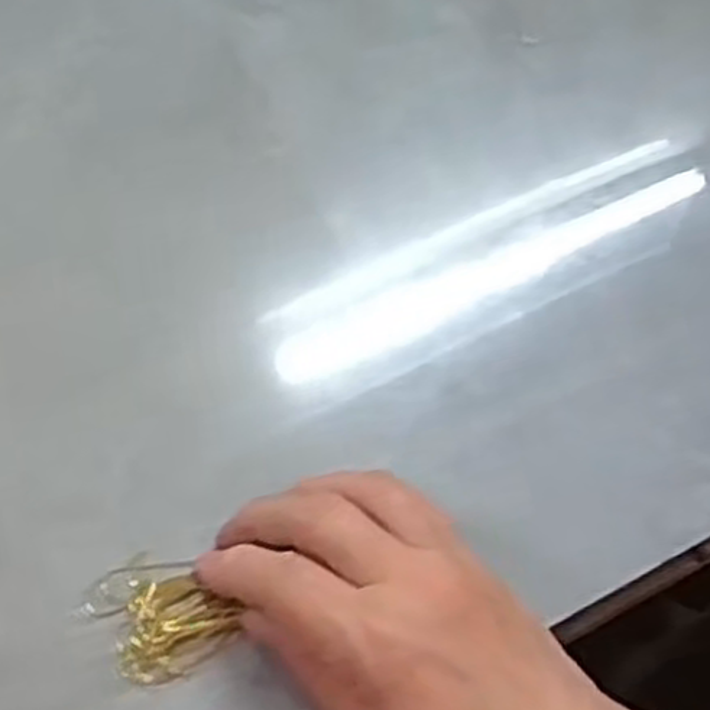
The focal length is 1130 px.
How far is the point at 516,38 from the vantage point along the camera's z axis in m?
0.537

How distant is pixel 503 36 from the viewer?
536mm

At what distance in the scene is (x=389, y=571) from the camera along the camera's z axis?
1.126ft

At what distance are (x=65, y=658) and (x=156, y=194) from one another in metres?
0.198

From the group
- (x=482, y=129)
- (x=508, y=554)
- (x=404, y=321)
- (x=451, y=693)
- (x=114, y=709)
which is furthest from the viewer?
(x=482, y=129)

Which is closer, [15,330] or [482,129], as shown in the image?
[15,330]

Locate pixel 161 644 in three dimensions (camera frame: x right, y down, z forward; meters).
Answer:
(-0.065, 0.096, 0.370)

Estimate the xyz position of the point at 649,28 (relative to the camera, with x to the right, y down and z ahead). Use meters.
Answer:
(0.137, -0.152, 0.538)

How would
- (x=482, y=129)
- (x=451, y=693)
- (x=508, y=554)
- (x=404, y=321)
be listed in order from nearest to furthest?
1. (x=451, y=693)
2. (x=508, y=554)
3. (x=404, y=321)
4. (x=482, y=129)

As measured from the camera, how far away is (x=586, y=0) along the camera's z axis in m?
0.551

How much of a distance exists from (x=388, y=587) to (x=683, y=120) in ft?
0.892

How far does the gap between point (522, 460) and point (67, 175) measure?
0.222 m

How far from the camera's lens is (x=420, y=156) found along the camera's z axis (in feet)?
1.632

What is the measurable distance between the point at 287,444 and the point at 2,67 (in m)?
0.228

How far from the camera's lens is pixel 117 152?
0.482 meters

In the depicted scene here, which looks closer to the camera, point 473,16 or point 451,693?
point 451,693

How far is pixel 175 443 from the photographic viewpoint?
16.42 inches

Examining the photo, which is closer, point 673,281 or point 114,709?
point 114,709

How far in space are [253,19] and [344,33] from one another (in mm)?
43

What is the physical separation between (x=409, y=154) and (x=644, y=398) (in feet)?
0.489

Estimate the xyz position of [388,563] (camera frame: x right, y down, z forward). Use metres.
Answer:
(0.010, 0.064, 0.345)

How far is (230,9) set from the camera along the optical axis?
53.3cm

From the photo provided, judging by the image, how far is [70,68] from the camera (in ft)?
1.666
